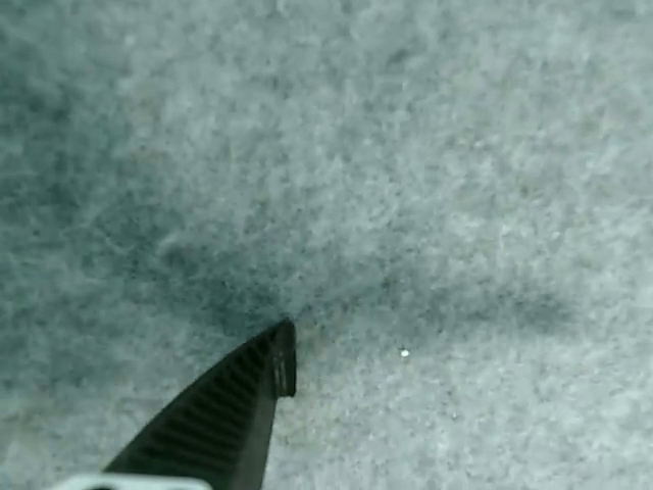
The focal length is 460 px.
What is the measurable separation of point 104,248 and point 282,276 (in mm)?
42

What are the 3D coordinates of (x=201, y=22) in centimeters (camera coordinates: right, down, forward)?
(-2.9, -4.8, 10.0)

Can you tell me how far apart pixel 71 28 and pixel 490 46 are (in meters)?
0.091

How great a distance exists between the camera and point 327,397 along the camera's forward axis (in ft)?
0.398

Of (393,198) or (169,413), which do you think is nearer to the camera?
(169,413)

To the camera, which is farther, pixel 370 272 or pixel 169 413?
pixel 370 272

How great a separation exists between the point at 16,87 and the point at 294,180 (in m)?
0.063

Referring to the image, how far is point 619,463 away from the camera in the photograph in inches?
5.21

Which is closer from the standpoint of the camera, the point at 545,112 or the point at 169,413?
the point at 169,413

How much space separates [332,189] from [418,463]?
7.9cm

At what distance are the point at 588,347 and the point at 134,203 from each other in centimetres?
12.1

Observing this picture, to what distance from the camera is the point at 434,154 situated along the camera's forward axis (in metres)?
0.109

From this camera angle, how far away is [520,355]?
12.3 cm

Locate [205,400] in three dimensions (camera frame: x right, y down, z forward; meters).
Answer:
(-0.026, 0.031, 0.092)

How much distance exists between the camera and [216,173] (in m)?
0.106

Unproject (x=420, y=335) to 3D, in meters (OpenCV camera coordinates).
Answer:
(0.021, 0.023, 0.119)

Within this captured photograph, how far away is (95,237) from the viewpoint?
0.351 ft

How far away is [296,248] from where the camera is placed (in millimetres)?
112

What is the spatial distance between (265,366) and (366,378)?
0.030 metres

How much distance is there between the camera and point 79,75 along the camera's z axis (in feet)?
0.326

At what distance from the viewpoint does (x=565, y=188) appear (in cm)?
11.4
